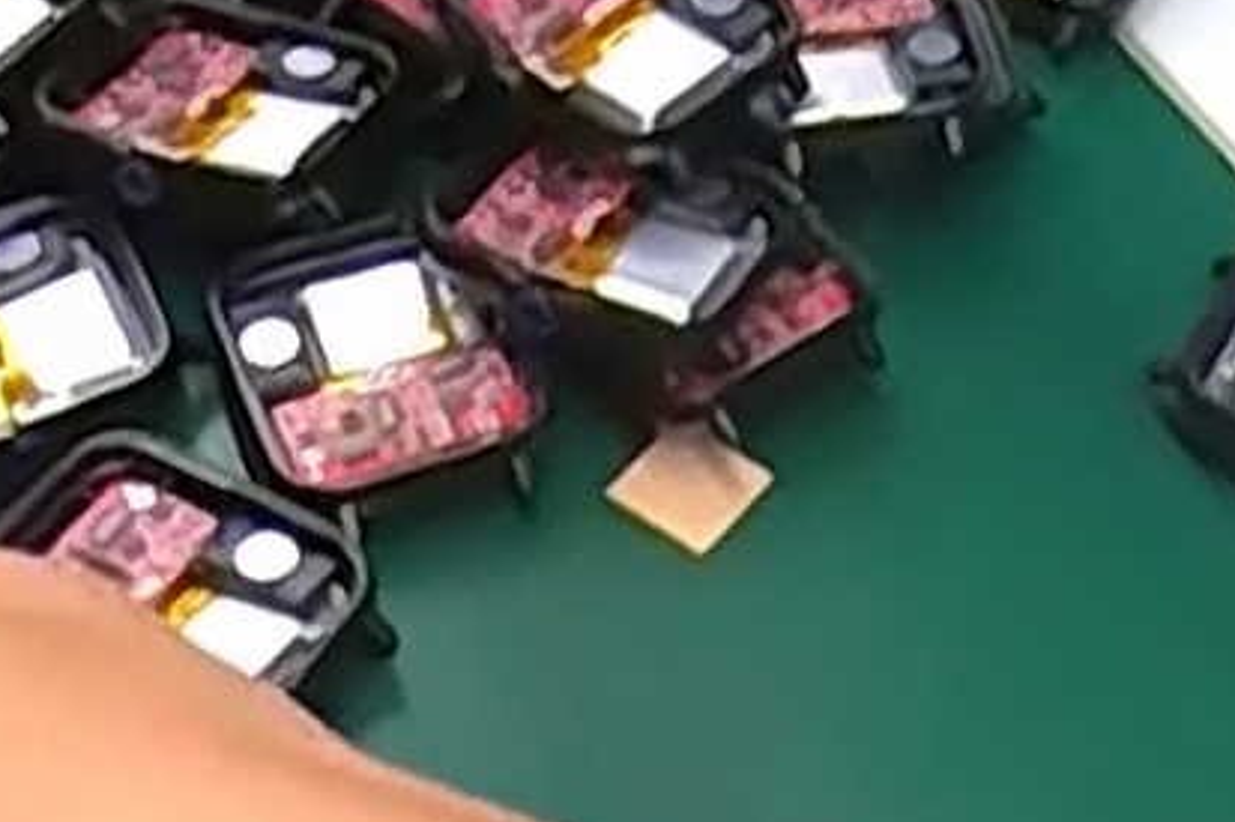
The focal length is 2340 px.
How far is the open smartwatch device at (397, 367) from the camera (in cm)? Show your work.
Opposite edges: (218, 365), (540, 365)
True size ≈ 4.1 cm
Size in the image = 540 - 218 = 322 px
Depth = focal length * true size / size in the image = 2340 * 4.1 / 322 = 29.8 cm
